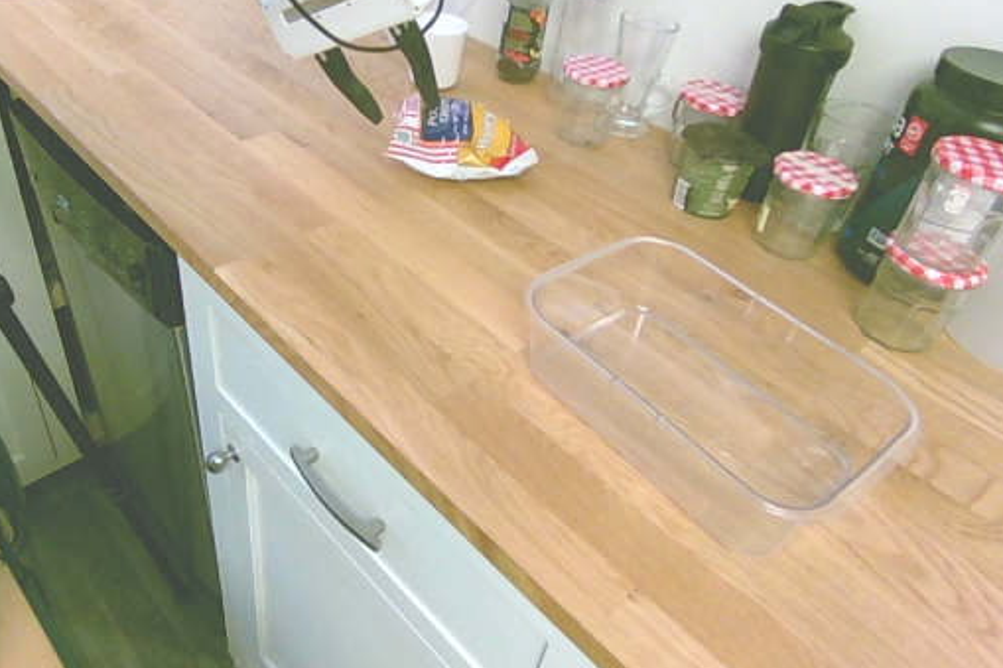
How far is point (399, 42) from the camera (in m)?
0.76
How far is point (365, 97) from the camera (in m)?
0.84
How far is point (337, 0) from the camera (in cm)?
74.8
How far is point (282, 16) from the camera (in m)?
0.80
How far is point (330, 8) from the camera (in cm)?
75.9
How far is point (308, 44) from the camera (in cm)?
80.6
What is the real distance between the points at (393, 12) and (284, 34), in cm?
14.9
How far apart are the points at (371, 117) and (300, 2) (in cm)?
14.1
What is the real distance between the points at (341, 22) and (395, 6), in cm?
7.1
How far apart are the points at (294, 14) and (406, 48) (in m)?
0.13
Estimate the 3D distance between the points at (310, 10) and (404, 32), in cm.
10.7
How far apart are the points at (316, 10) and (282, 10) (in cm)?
4.7
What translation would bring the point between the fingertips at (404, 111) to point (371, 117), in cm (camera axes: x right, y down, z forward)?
-3.8, 0.3, 1.6
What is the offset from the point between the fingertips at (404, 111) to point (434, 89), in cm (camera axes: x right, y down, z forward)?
3.2, -1.4, -3.8
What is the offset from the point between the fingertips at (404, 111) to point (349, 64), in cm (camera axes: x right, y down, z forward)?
-5.9, -5.0, -0.4
